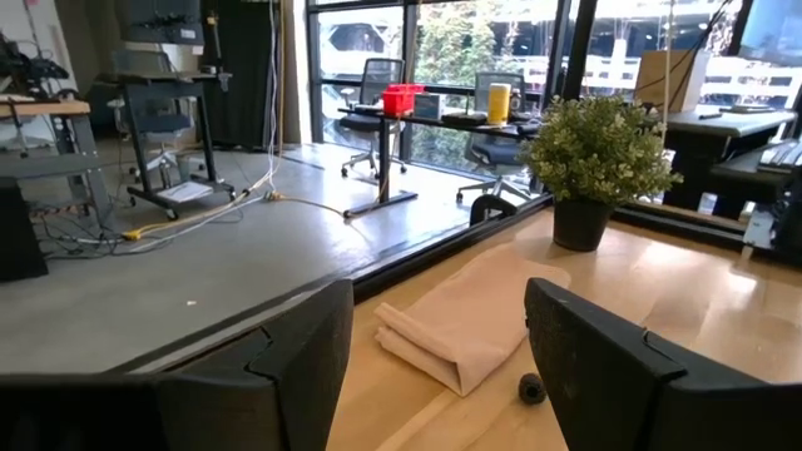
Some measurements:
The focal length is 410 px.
If only the left half of the picture were blacked out, would the dark berry be mostly blacked out too?
Options: no | yes
no
If a marble started at the dark berry and rolled straight toward the right edge of the photo, would it cross the photo's centre line?
Options: no | yes
no
